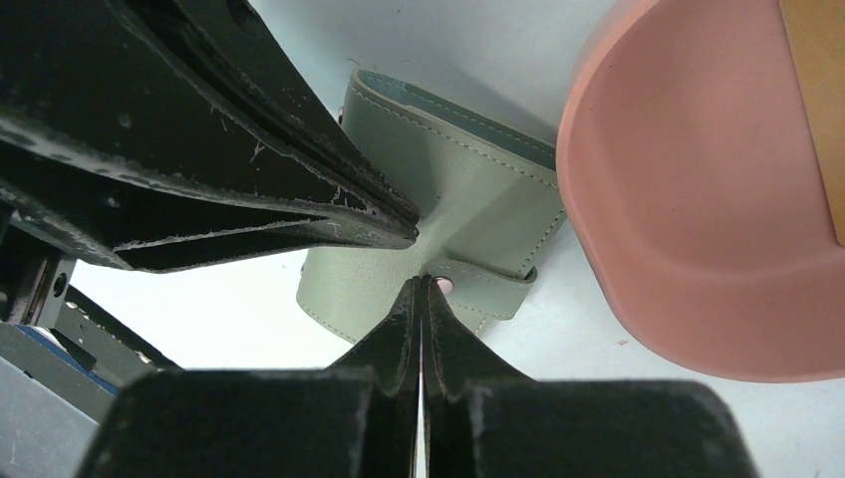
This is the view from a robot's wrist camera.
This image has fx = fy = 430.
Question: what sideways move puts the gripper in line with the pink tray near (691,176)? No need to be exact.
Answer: My estimate is 8 cm right.

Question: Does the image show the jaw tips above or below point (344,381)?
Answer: In the image, the jaw tips are above point (344,381).

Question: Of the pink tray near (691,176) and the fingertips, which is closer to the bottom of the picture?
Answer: The fingertips are closer to the bottom edge than the pink tray near (691,176).

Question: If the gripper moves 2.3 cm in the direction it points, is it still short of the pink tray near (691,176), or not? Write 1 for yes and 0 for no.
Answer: 0

